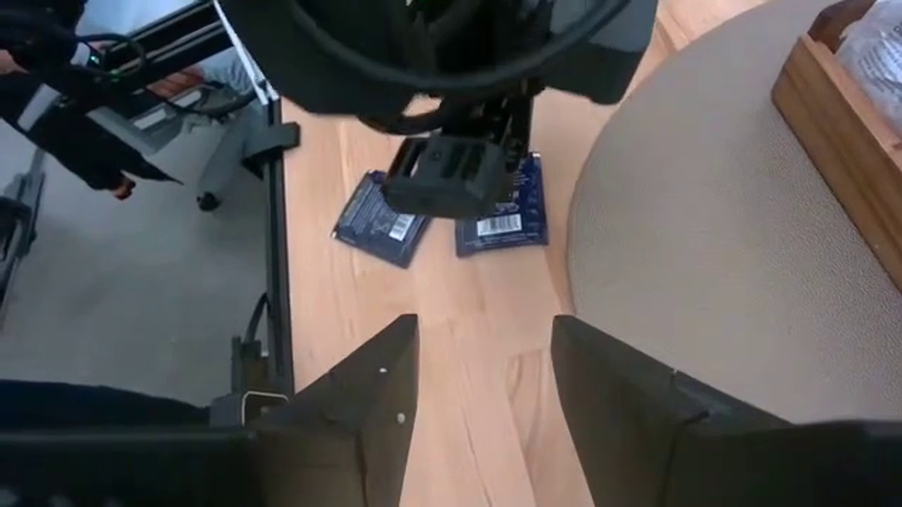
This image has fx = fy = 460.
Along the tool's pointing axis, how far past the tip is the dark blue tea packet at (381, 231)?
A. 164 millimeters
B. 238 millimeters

B

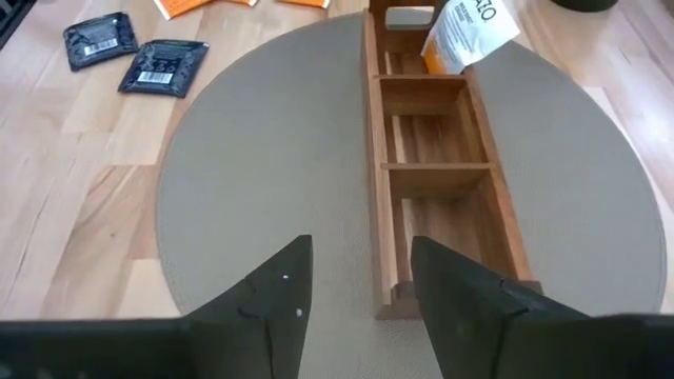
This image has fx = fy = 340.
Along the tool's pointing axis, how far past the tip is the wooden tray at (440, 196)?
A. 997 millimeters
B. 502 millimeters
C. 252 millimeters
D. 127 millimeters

D

